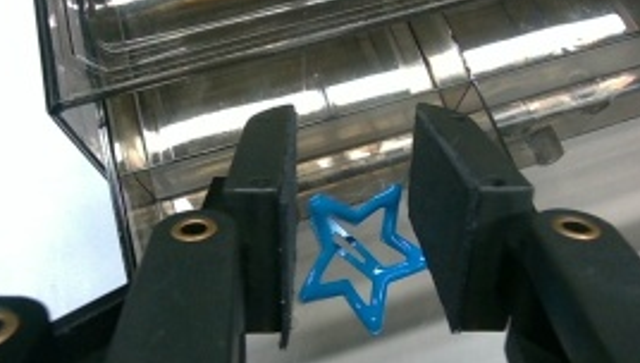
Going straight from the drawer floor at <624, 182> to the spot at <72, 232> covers 21.1 cm.
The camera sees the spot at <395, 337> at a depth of 17.7 cm.
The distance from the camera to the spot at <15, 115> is 21.3 cm.
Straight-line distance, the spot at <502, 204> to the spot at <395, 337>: 11.0 cm.
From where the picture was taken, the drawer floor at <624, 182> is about 19.9 cm away.
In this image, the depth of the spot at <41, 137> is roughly 20.9 cm.
